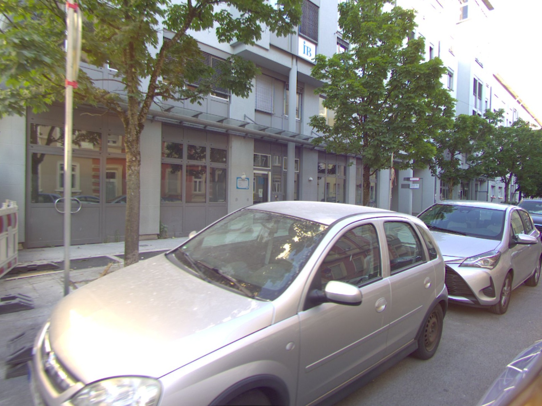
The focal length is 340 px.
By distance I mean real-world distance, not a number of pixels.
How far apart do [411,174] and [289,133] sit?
14.2 metres

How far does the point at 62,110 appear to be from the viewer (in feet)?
26.5

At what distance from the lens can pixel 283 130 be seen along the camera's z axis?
12.0 meters

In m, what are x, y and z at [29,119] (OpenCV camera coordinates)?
(-5.72, -1.89, 7.56)

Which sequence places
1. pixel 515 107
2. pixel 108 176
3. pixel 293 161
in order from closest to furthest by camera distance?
pixel 293 161
pixel 108 176
pixel 515 107

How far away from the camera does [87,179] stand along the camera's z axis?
28.2 feet

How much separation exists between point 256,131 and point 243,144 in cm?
122

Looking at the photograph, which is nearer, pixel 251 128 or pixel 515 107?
pixel 251 128

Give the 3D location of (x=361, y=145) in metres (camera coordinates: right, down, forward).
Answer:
(2.83, -1.72, 10.78)

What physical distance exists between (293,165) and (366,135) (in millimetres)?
6773

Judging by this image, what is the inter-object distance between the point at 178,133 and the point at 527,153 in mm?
26157

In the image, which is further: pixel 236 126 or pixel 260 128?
pixel 260 128

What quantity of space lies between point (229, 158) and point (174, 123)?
236 cm

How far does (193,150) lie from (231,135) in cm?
260

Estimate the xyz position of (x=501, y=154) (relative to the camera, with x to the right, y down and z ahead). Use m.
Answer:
(15.61, -3.22, 24.01)

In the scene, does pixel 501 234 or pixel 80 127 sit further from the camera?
pixel 80 127

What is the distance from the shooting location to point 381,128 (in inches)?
339

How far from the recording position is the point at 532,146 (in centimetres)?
2514

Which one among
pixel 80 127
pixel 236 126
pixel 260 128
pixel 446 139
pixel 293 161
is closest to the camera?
pixel 80 127

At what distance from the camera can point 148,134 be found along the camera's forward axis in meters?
9.59

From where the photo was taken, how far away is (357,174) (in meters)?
17.9

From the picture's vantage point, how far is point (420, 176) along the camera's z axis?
27.7 meters

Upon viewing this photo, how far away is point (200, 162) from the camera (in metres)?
11.1
